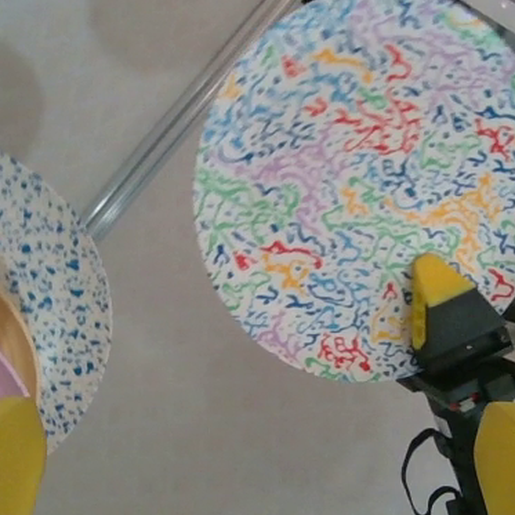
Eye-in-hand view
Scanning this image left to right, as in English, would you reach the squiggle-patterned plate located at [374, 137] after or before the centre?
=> After
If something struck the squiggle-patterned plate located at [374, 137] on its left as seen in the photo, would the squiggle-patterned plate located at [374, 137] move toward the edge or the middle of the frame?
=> The edge
